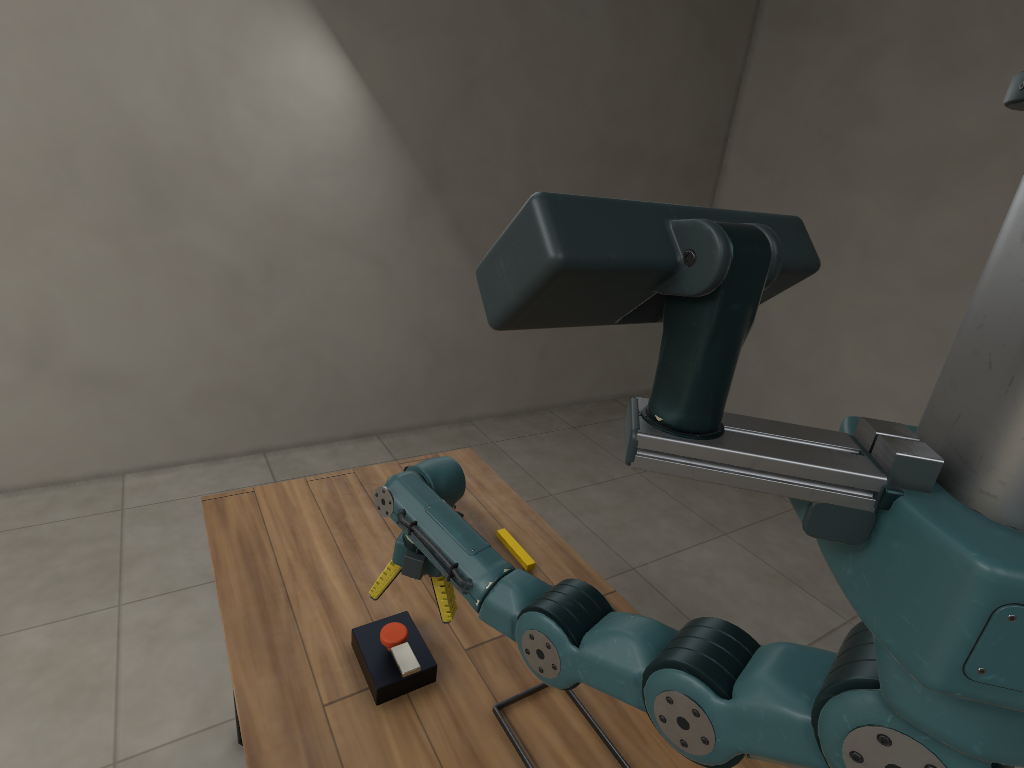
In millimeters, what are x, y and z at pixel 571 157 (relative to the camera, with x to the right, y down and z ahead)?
(341, -1297, 3206)

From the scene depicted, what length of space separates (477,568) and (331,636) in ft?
1.50

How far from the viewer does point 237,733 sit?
1494 millimetres

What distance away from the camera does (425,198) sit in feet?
9.34

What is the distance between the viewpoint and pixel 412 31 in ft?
8.30

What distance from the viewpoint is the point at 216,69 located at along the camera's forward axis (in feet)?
7.26

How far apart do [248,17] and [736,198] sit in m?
3.01

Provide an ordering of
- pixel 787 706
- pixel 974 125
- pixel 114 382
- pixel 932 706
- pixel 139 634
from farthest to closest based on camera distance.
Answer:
pixel 974 125, pixel 114 382, pixel 139 634, pixel 787 706, pixel 932 706

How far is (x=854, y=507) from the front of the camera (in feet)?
1.03

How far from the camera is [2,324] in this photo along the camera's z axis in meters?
2.16

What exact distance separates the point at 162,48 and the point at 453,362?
75.28 inches

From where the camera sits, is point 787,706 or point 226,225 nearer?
point 787,706

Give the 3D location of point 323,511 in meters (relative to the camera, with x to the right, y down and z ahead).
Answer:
(-0.434, 0.293, 1.287)

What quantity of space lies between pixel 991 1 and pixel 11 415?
4.65 meters

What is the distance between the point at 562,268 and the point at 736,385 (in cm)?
398.4

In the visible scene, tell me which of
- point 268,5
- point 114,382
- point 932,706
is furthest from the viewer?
point 114,382

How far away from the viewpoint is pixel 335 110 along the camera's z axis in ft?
8.16

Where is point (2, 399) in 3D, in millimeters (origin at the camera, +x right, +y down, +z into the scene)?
(-2043, 62, 2244)

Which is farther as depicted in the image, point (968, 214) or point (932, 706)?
point (968, 214)

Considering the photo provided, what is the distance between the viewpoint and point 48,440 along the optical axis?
237.8cm

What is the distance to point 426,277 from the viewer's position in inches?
118.51

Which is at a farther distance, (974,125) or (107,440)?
(974,125)

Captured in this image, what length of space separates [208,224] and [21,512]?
1.39 m
